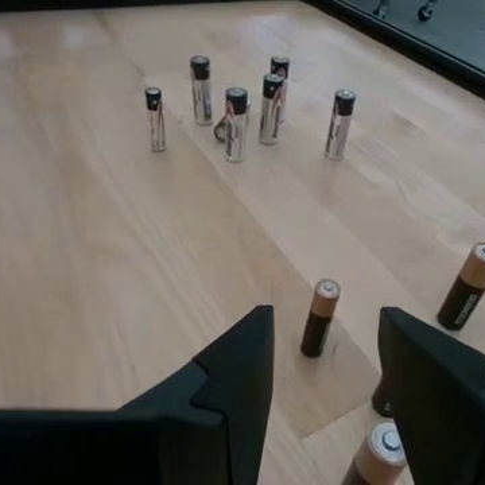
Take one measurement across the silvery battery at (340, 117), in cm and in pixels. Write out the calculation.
True span ≈ 4.9 cm
Edges: (332, 159), (346, 89)
Apparent span = √((346 - 332)² + (159 - 89)²) = 71 px
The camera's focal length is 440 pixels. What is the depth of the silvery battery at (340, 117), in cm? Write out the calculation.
Distance from the camera = focal length × true span / apparent span = 440 × 4.9 / 71 = 30.4 cm
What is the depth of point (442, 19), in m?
3.303
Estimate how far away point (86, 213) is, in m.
0.246
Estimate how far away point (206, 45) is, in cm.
45.0
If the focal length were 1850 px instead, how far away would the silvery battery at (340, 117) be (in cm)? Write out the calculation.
Distance from the camera = focal length × true span / apparent span = 1850 × 4.9 / 71 = 127.7 cm
